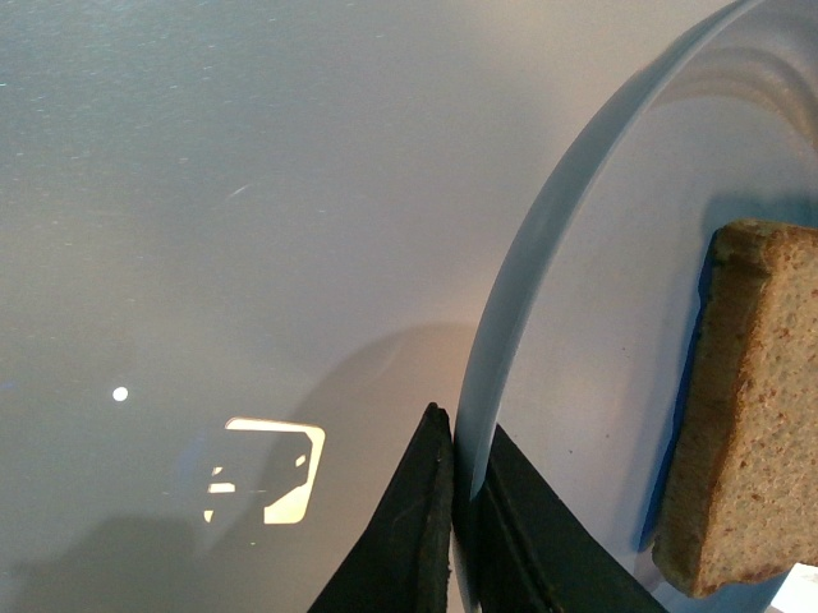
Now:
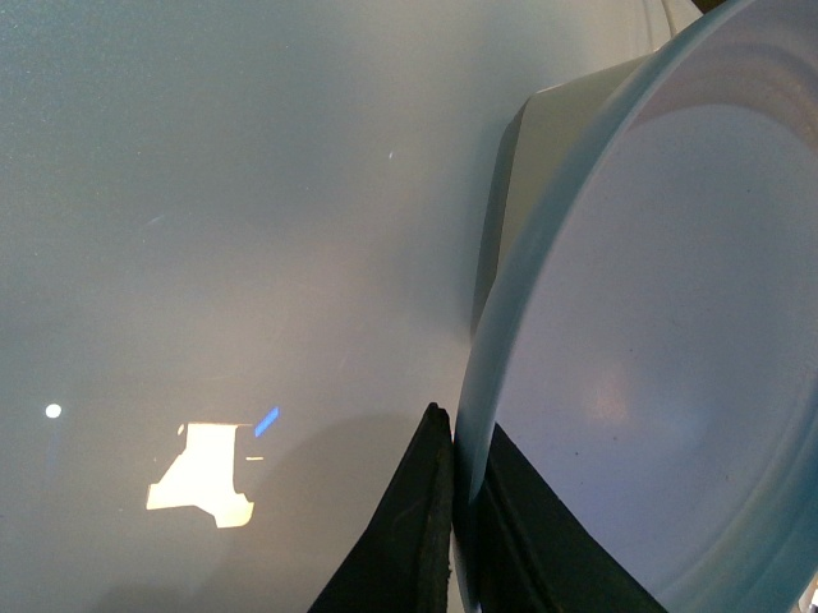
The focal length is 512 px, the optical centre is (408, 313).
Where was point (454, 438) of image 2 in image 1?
on the gripper
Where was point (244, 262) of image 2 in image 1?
hidden
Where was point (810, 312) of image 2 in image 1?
out of view
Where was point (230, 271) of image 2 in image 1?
hidden
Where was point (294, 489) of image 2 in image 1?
hidden
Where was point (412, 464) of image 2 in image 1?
on the gripper
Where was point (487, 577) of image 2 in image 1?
on the gripper
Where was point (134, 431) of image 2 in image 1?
hidden
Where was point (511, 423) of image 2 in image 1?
moved
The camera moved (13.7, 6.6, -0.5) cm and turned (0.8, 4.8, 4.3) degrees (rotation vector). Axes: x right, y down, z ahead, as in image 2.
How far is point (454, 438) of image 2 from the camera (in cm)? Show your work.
Same point in image 1: it moves with the camera, so can't triangulate
Depth ≈ 8.8 cm
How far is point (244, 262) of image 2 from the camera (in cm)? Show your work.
Same point in image 1: hidden, so can't triangulate
Depth ≈ 31.8 cm
